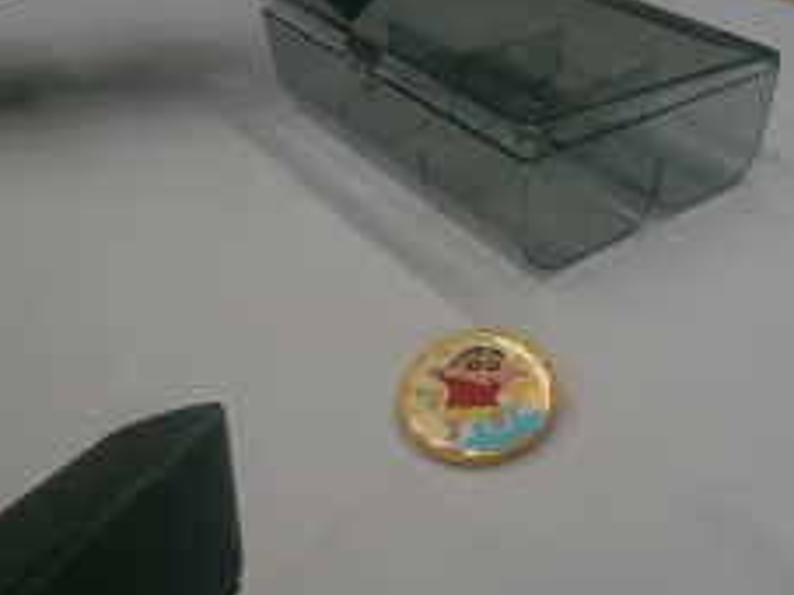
- If you scatter-plot the objects' pixel coordinates on matplotlib's default y-up axes without inverting them, which of the lid near (543,57) or the round yellow glittery badge near (480,379) is plotted higher?
- the round yellow glittery badge
- Suppose the planner mirrors the frame horizontally. Which side, right or left, holds the lid near (543,57)?
- left
- To tow the box near (554,131) further from the centre of the photo, which side of it should the rope be tied to, right or left?
- right
- Which side of the image, left or right, is nearer to the lid near (543,57)?
- right
- A time-of-flight sensor at the camera times light round trips. Which gives the longer round trip: the lid near (543,57) or the round yellow glittery badge near (480,379)?
- the lid
- Would it be wrong to say the part of the box near (554,131) is in the left half of the picture?
- yes
